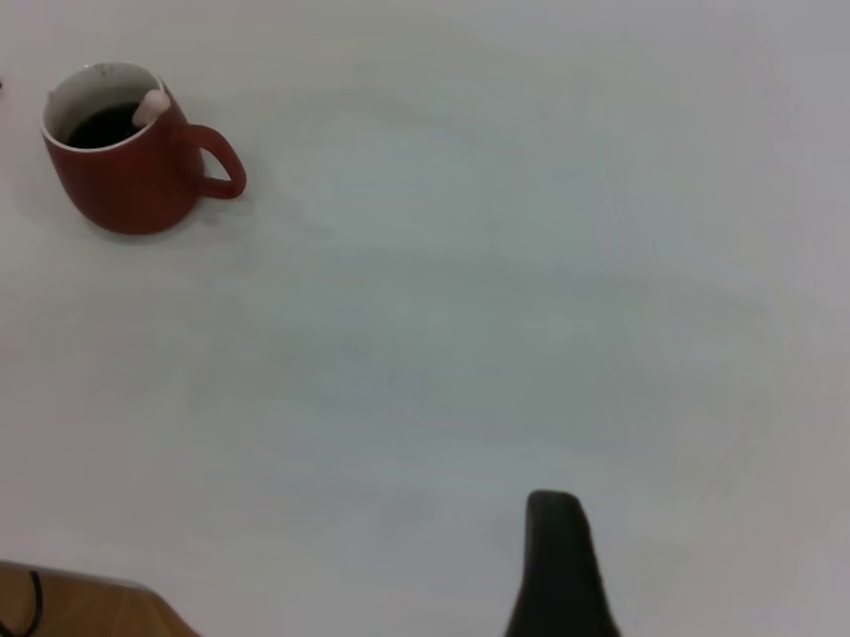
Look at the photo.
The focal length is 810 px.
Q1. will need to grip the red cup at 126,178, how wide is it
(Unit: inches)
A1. About 3.8in, judging by the image.

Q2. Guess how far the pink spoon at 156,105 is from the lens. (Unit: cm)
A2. I'd say 52.3cm.

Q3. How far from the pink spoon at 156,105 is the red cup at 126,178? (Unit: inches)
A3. Somewhere around 2.1in.

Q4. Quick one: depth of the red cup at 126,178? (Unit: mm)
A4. Estimated at 539mm.

